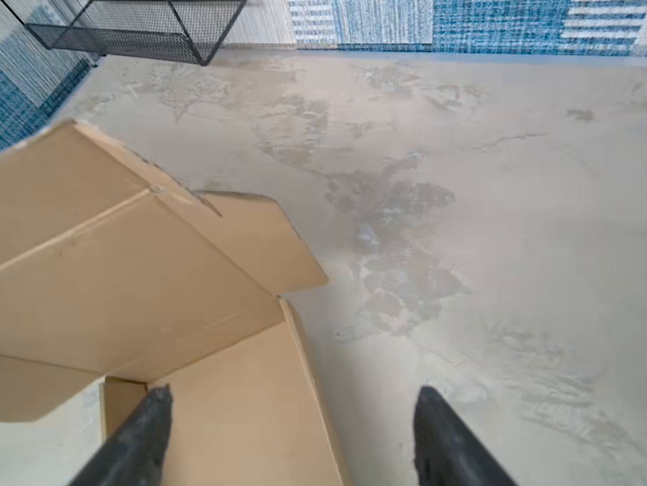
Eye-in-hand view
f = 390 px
**Question:** I want to know the distance between the gripper fingertips and the plain brown cardboard paper box @ (x=62, y=267). Answer in a sentence.
**Answer:** The distance from the fingertips to the plain brown cardboard paper box @ (x=62, y=267) is 14.2 cm.

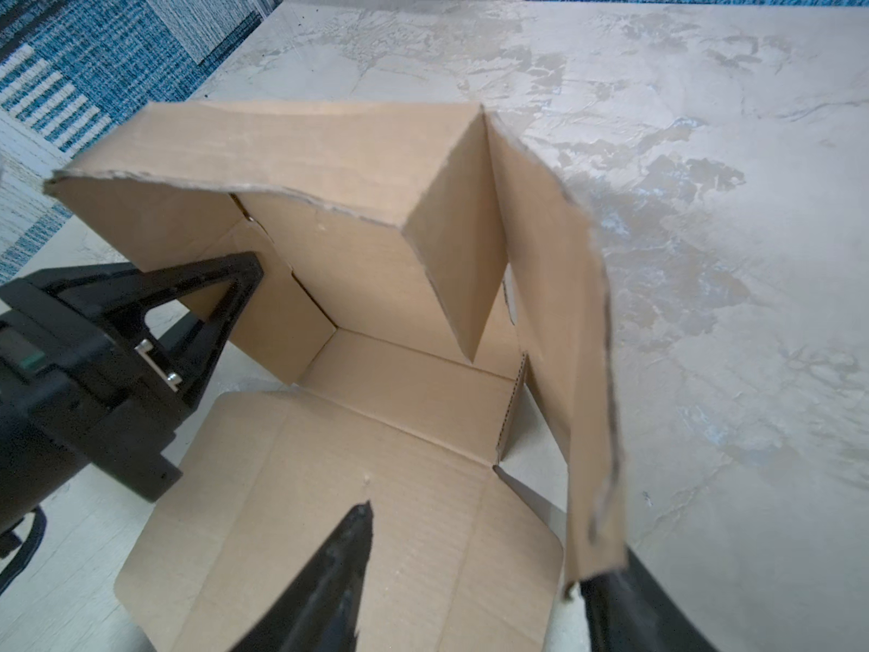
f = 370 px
**Question:** I want to know the distance between the gripper fingertips and the plain brown cardboard paper box @ (x=383, y=205). Answer in a sentence.
**Answer:** The distance from the fingertips to the plain brown cardboard paper box @ (x=383, y=205) is 7.8 cm.

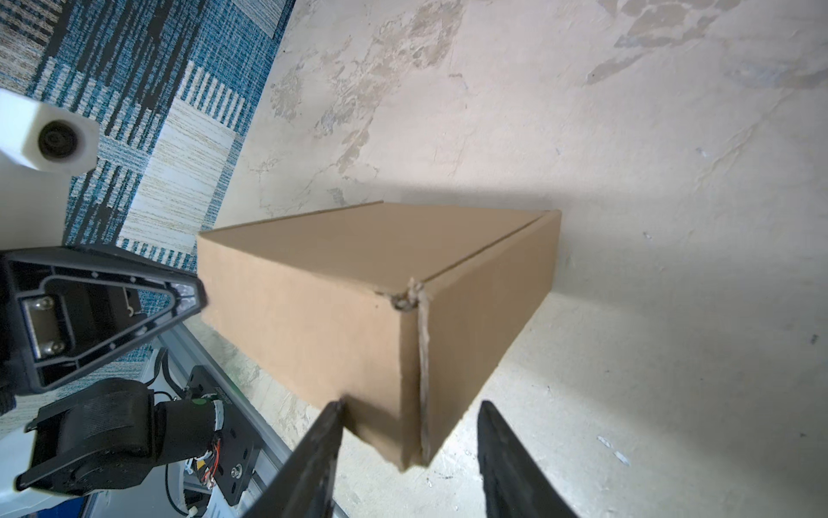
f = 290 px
**Question:** I want to know the distance between the gripper fingertips and the plain brown cardboard paper box @ (x=377, y=303). Answer in a sentence.
**Answer:** The distance from the fingertips to the plain brown cardboard paper box @ (x=377, y=303) is 4.3 cm.

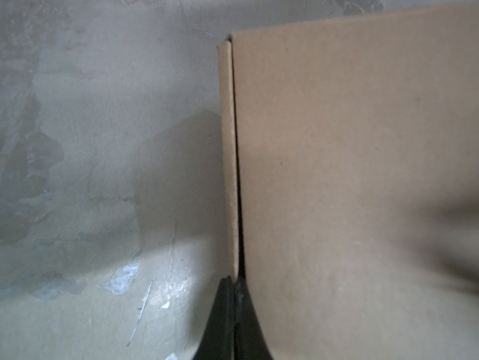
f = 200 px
**Question:** I want to know the distance between the gripper fingertips and the plain brown cardboard paper box @ (x=376, y=111). Answer in a sentence.
**Answer:** The distance from the fingertips to the plain brown cardboard paper box @ (x=376, y=111) is 9.7 cm.

